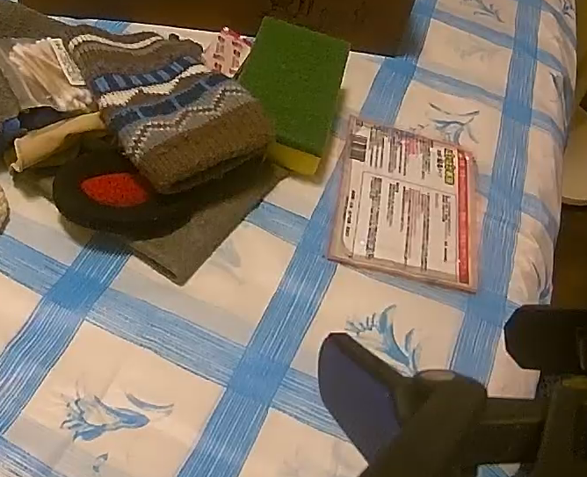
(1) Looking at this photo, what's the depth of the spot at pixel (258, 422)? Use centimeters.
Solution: I'd estimate 34.6 centimeters.
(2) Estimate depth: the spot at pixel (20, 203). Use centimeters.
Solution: That's 39.6 centimeters.
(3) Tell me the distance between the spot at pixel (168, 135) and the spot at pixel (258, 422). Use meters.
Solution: My estimate is 0.176 meters.
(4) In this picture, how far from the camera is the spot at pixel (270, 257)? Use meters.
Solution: 0.415 meters from the camera.
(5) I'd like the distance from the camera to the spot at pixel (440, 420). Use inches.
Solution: Depth: 3.5 inches.
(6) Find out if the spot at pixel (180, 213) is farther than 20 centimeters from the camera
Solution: Yes
